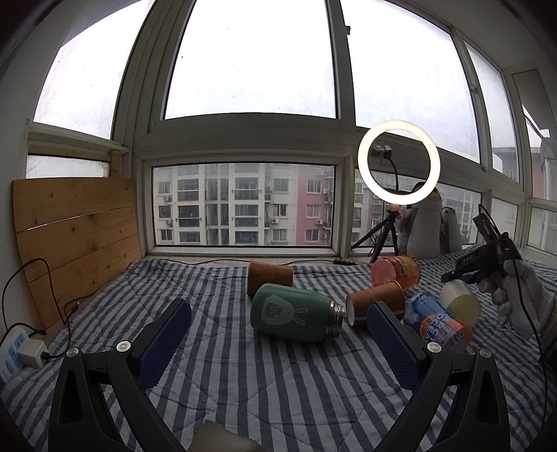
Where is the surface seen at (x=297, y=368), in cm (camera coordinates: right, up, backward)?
(2.2, -16.0, -22.7)

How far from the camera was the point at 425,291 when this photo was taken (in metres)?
0.407

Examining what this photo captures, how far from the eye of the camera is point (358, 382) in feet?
0.644

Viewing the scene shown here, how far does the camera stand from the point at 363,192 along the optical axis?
70.2 centimetres

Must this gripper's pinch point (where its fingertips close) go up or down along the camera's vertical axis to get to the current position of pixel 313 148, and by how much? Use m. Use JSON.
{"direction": "up", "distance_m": 0.307}

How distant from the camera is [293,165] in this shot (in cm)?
68.0

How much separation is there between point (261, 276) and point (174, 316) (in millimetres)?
302

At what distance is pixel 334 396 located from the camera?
0.177 m

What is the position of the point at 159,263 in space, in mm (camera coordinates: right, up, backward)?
(-323, -70, -507)

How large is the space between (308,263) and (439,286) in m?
0.392

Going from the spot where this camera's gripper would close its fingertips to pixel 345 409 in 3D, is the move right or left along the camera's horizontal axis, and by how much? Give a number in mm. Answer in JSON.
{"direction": "right", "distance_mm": 68}

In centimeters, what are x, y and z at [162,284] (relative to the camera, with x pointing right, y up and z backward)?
(-26.4, -10.6, -42.1)

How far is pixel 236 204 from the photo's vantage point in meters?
0.698

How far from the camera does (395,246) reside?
67.4 cm

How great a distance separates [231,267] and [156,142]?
47.0 cm

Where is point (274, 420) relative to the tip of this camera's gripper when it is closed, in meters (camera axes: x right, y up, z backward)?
(-0.005, -0.141, -0.019)

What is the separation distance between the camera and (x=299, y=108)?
601 mm

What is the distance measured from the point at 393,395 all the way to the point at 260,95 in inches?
30.89

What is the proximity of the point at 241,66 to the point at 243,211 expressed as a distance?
0.520 metres

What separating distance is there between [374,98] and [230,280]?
80.6 cm

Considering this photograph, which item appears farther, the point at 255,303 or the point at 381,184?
the point at 381,184

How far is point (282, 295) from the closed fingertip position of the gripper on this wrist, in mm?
157

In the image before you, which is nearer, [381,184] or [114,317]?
[114,317]

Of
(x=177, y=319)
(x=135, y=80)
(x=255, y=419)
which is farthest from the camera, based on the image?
(x=135, y=80)

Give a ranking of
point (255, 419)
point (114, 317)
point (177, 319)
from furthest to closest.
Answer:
point (114, 317) → point (255, 419) → point (177, 319)

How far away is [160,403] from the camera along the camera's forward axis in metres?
0.146

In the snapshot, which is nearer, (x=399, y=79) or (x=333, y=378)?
(x=333, y=378)
